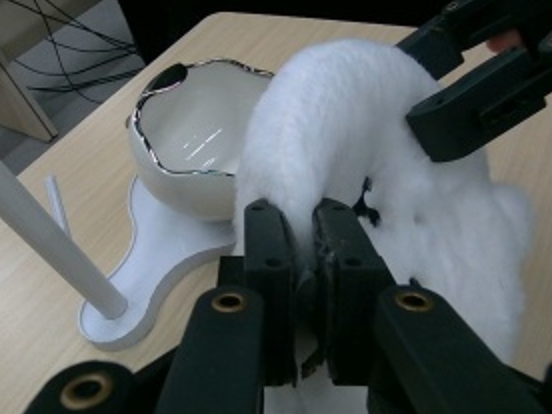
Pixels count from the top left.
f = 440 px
Q: Is the spot at pixel (525, 67) or the spot at pixel (275, 359) the nearer one?
A: spot at pixel (275, 359)
Q: How far does the spot at pixel (49, 5) lie from the point of view of this shot, in centimetres?
A: 157.2
Q: Okay, how far behind the spot at pixel (381, 363) does the spot at pixel (403, 189) sit, in centimetres?
A: 8.9
Q: The spot at pixel (97, 129) is how far from the camera, in centimetres?
A: 51.5
Q: Measure the straight-line distance from the spot at pixel (79, 133) to the spot at pixel (275, 359). Use centimetres.
A: 50.9
Q: Guess how far the spot at pixel (79, 133) is from the lens. Use centimetres.
A: 51.5
Q: Distance of the spot at pixel (49, 5) relative to the spot at pixel (403, 189), in centimetres?
A: 182.9
